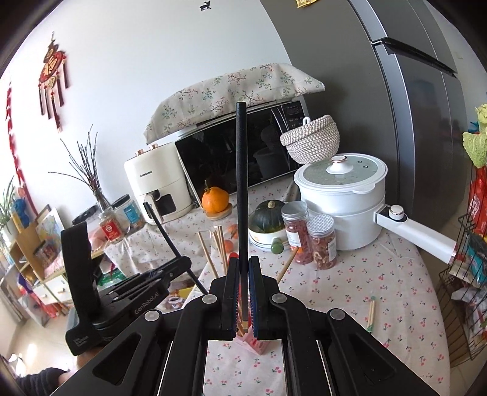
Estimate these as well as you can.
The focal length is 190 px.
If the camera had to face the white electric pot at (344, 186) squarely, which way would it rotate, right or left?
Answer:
Right
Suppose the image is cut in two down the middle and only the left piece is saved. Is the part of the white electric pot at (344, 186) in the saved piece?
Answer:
No
